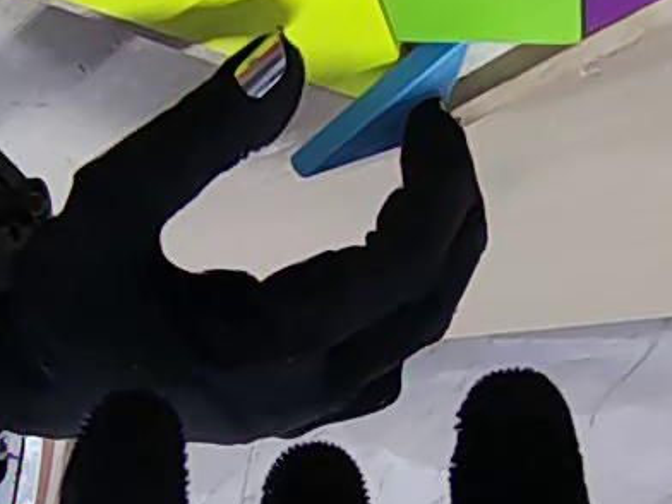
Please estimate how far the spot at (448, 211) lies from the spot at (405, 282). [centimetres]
approx 2.2 cm
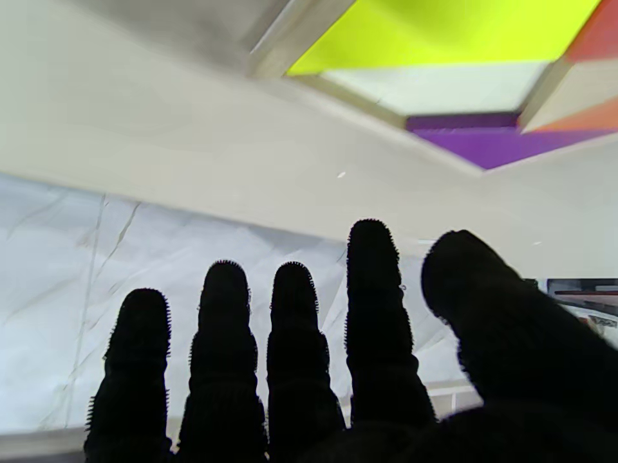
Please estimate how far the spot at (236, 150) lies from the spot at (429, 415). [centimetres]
approx 20.4 cm
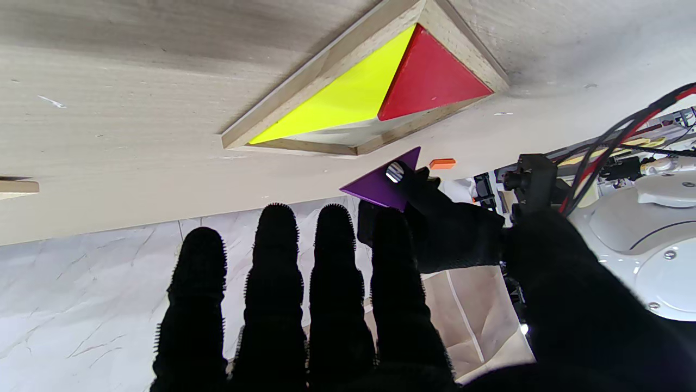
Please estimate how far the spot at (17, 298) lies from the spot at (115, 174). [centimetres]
approx 34.6 cm
